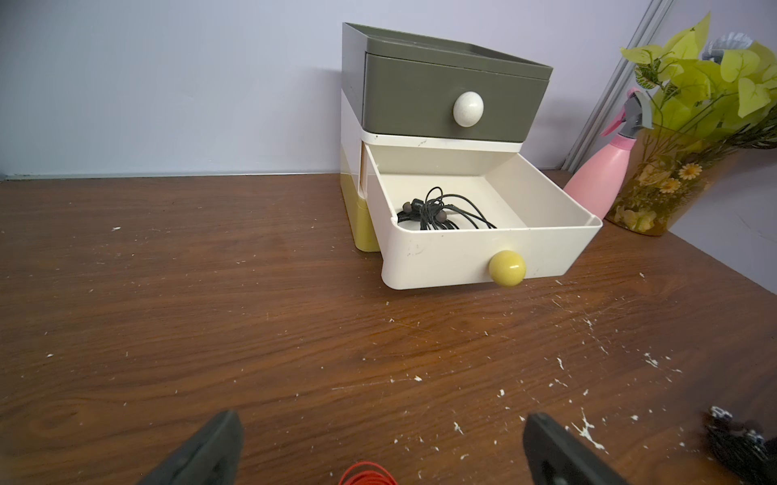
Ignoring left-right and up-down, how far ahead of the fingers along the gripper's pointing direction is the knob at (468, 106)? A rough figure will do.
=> Approximately 0.24 metres.
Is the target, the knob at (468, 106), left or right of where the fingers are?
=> Right.
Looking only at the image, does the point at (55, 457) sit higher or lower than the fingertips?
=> Lower.
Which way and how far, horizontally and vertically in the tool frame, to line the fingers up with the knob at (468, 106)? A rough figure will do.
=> 0.08 metres right; 0.10 metres up.
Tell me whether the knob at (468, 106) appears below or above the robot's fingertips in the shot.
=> Above.
